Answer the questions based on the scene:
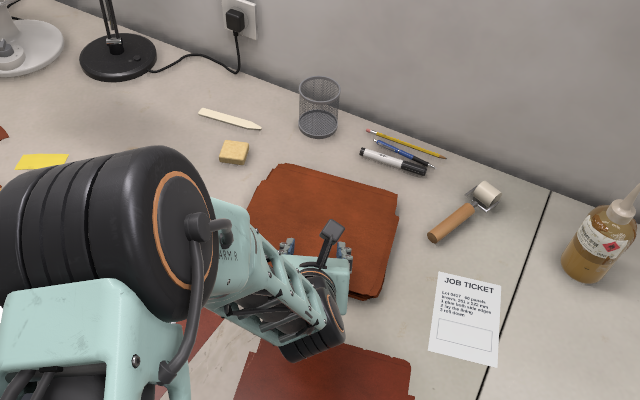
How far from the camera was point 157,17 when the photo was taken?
131.1cm

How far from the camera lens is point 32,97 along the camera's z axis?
1.182m

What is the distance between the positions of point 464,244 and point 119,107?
2.475ft

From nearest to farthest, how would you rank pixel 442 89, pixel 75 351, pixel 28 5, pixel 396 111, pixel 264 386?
pixel 75 351 < pixel 264 386 < pixel 442 89 < pixel 396 111 < pixel 28 5

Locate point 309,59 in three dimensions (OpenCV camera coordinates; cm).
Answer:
(-2.2, -29.5, 117.1)

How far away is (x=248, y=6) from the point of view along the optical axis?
1.142 metres

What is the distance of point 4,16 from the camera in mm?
1207

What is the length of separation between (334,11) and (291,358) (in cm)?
70.6

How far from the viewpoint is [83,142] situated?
1.103 metres

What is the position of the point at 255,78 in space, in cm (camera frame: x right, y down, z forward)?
(-14.5, -27.3, 125.5)

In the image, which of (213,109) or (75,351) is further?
(213,109)

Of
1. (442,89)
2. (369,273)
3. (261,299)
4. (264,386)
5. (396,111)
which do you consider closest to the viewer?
(261,299)

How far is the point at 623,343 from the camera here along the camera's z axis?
0.870m

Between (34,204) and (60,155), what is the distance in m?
0.896

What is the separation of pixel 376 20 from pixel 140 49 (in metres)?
0.570

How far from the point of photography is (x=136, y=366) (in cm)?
23.8

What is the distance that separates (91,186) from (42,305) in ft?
0.188

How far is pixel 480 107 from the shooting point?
1047mm

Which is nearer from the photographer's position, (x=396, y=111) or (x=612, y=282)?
(x=612, y=282)

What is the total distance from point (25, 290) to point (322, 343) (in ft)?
1.230

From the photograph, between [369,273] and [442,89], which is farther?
[442,89]

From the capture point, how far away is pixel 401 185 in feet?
3.491

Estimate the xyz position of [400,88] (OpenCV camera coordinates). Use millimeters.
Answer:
(160, -221, 1107)
